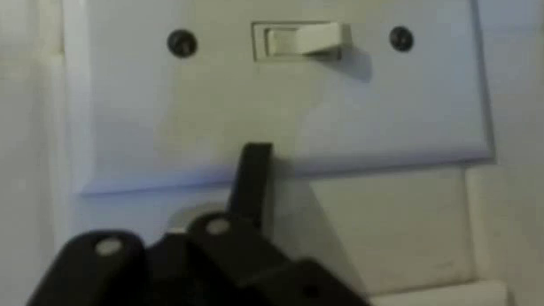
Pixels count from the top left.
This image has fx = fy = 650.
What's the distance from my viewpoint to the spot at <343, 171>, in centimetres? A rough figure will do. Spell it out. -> Eighteen centimetres
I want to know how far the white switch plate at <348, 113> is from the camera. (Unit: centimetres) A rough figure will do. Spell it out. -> Seventeen centimetres
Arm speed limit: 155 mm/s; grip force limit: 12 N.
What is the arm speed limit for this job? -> The arm speed limit is 155 mm/s.
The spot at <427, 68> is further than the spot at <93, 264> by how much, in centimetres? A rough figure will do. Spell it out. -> Seven centimetres
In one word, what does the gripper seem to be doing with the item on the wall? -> Switching
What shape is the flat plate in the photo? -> The plate is rectangular.
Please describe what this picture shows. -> A black gripper is held close to a pale wall plate that has a small toggle switch and two dark screws.
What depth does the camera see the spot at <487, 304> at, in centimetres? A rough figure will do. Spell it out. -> Nineteen centimetres
